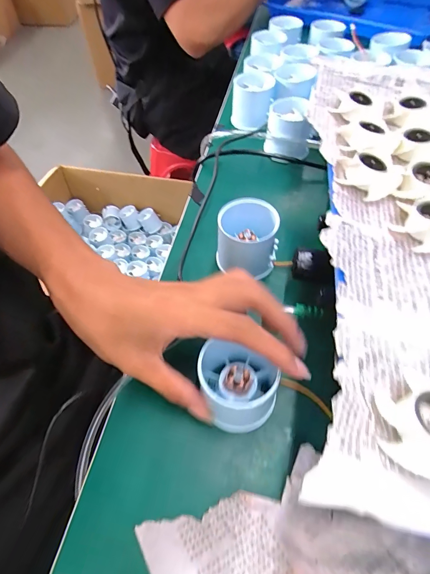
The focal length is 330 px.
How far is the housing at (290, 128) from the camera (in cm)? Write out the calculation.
Edges: (288, 97), (288, 157)
Physical size ~ 7.0 cm
Apparent size = 157 - 97 = 60 px
Depth = focal length * physical size / apparent size = 330 * 7.0 / 60 = 38.5 cm
